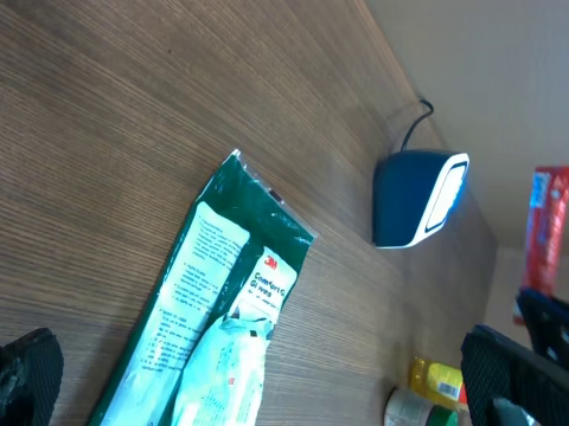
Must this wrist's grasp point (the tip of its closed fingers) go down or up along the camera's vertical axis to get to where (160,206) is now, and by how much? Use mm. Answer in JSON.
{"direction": "up", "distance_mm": 38}

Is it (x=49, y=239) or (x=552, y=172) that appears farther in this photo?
(x=552, y=172)

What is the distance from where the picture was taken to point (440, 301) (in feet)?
2.346

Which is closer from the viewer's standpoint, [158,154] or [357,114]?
[158,154]

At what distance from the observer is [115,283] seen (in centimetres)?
23.0

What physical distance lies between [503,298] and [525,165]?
0.473 meters

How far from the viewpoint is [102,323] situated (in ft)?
0.743

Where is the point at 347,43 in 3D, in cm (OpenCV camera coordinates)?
(6.5, -17.7, 40.4)

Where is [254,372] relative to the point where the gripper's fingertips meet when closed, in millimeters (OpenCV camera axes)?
(-16, 83, 186)

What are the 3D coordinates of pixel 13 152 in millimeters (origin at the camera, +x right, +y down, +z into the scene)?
(-136, -31, 183)

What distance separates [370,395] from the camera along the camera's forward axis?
1.731ft

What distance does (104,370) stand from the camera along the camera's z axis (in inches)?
9.05

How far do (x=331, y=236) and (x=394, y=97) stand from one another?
8.27 inches

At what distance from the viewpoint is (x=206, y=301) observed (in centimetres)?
27.2

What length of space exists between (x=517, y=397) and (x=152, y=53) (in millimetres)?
246

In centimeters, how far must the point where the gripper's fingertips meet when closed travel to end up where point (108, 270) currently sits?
16.5

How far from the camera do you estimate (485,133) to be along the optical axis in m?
0.601

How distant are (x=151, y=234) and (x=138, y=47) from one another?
11.7 cm

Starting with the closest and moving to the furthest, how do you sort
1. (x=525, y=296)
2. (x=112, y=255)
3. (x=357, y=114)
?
1. (x=112, y=255)
2. (x=525, y=296)
3. (x=357, y=114)

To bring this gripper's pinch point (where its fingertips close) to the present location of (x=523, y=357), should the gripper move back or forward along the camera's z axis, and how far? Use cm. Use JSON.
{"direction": "back", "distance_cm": 1.7}

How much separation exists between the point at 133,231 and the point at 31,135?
0.078 m

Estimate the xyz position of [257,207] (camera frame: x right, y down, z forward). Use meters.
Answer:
(-0.022, -0.004, 0.305)

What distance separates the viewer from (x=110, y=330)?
23.1cm

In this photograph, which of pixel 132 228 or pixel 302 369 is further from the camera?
pixel 302 369

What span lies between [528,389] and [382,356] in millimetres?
506

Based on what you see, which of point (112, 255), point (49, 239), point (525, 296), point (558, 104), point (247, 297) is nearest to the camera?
point (49, 239)

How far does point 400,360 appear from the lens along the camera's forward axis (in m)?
0.593
